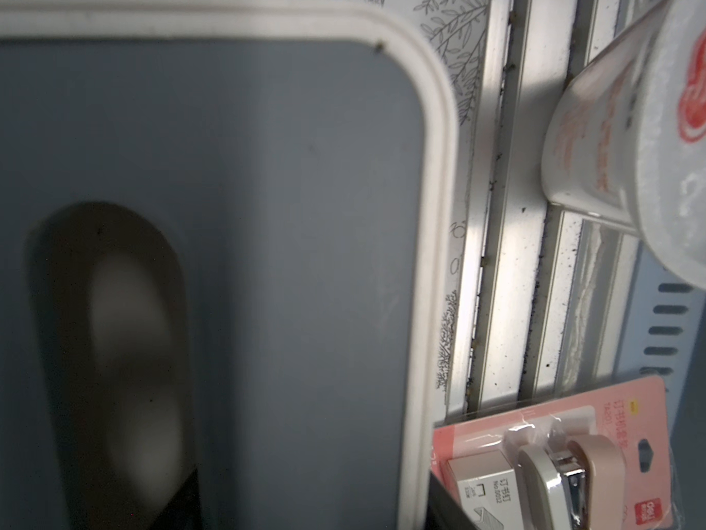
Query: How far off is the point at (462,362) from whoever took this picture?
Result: Approximately 20.2 centimeters.
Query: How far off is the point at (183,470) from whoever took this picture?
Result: Approximately 6.9 centimeters.
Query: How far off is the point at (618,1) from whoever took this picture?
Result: Approximately 17.8 centimeters.
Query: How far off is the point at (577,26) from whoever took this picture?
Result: Approximately 18.0 centimeters.
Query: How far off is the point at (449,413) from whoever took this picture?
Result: Approximately 20.6 centimeters.
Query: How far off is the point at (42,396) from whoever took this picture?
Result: Approximately 5.9 centimeters.
